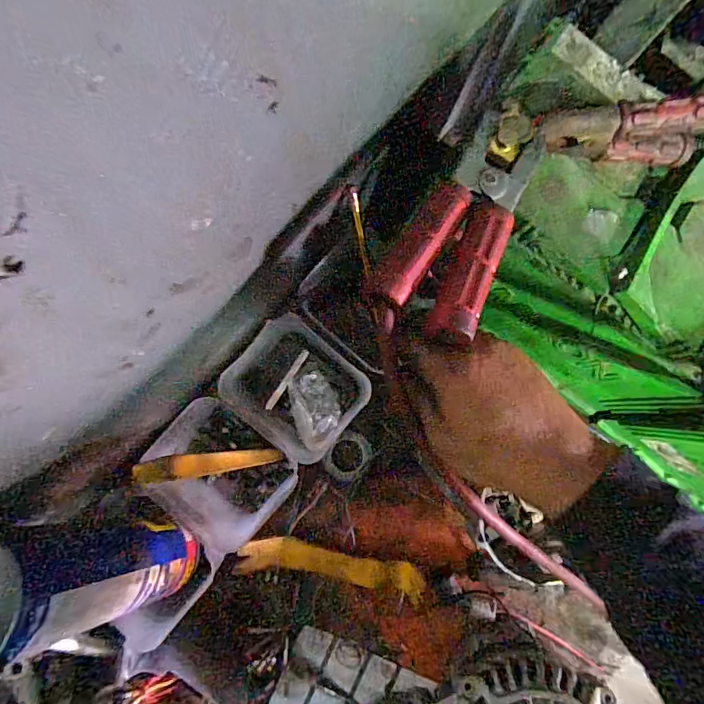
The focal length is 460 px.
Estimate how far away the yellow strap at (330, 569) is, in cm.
42.2
